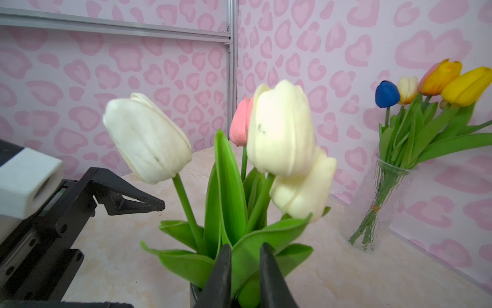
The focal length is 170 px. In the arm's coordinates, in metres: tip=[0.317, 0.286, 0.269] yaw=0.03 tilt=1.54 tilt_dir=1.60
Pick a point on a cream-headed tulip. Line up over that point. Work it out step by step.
Cream-headed tulip: pixel (280, 132)
Going straight down, the gripper lands at: (242, 261)
Offset right in the image ≈ 0.015 m
Offset up in the image ≈ 0.011 m
Image right, in the arm's axes = (cos(yaw), sin(yaw)) = (cos(0.03), sin(0.03)) = (1.000, 0.030)
Image up, in the arm's axes = (-sin(yaw), cos(yaw)) = (-0.030, 1.000)
Move = offset right × image right + offset up × image up = 0.015 × (1.000, 0.030) + 0.011 × (-0.030, 1.000) = (0.015, 0.011) m
Target = tip + move = (0.317, 0.286) + (0.015, 0.011) = (0.332, 0.297) m
Length of the move = √(0.015² + 0.011²) = 0.019 m
Lined up already (within 0.02 m)? 0.019 < 0.02, so yes
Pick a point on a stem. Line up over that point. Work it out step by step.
Stem: pixel (202, 247)
Going straight down, the gripper lands at: (242, 261)
Offset right in the image ≈ -0.029 m
Offset up in the image ≈ 0.023 m
Image right, in the arm's axes = (cos(yaw), sin(yaw)) = (cos(0.03), sin(0.03)) = (1.000, 0.030)
Image up, in the arm's axes = (-sin(yaw), cos(yaw)) = (-0.030, 1.000)
Move = offset right × image right + offset up × image up = -0.029 × (1.000, 0.030) + 0.023 × (-0.030, 1.000) = (-0.030, 0.022) m
Target = tip + move = (0.317, 0.286) + (-0.030, 0.022) = (0.287, 0.308) m
Length of the move = √((-0.030)² + 0.022²) = 0.037 m
Lined up already (within 0.02 m)? 0.037 ≥ 0.02, so no
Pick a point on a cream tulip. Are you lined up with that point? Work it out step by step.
Cream tulip: pixel (151, 141)
Going straight down, the gripper lands at: (242, 261)
Offset right in the image ≈ -0.045 m
Offset up in the image ≈ 0.015 m
Image right, in the arm's axes = (cos(yaw), sin(yaw)) = (cos(0.03), sin(0.03)) = (1.000, 0.030)
Image up, in the arm's axes = (-sin(yaw), cos(yaw)) = (-0.030, 1.000)
Move = offset right × image right + offset up × image up = -0.045 × (1.000, 0.030) + 0.015 × (-0.030, 1.000) = (-0.045, 0.014) m
Target = tip + move = (0.317, 0.286) + (-0.045, 0.014) = (0.272, 0.300) m
Length of the move = √((-0.045)² + 0.014²) = 0.047 m
Lined up (within 0.02 m)? 0.047 ≥ 0.02, so no
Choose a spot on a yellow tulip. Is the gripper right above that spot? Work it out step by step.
Yellow tulip: pixel (444, 72)
Going straight down, the gripper lands at: (242, 261)
Offset right in the image ≈ 0.277 m
Offset up in the image ≈ 0.198 m
Image right, in the arm's axes = (cos(yaw), sin(yaw)) = (cos(0.03), sin(0.03)) = (1.000, 0.030)
Image up, in the arm's axes = (-sin(yaw), cos(yaw)) = (-0.030, 1.000)
Move = offset right × image right + offset up × image up = 0.277 × (1.000, 0.030) + 0.198 × (-0.030, 1.000) = (0.271, 0.206) m
Target = tip + move = (0.317, 0.286) + (0.271, 0.206) = (0.588, 0.492) m
Length of the move = √(0.271² + 0.206²) = 0.340 m
Lined up (within 0.02 m)? 0.340 ≥ 0.02, so no
